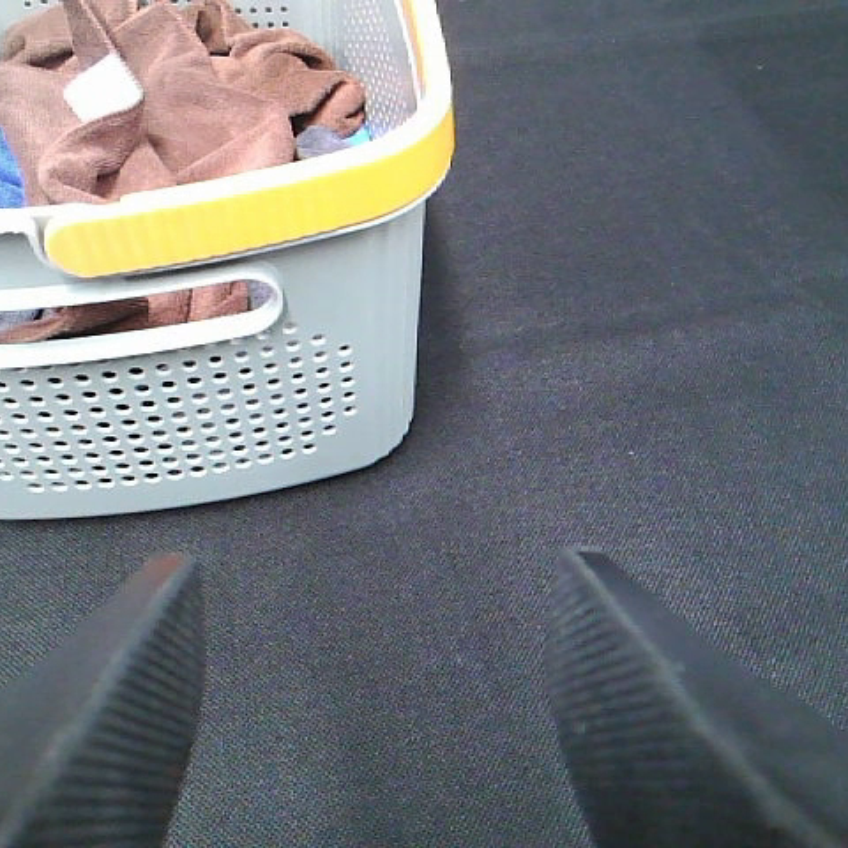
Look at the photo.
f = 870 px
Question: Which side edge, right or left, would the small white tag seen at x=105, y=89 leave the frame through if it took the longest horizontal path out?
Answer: right

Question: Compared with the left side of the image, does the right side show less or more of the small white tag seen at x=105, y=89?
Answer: less

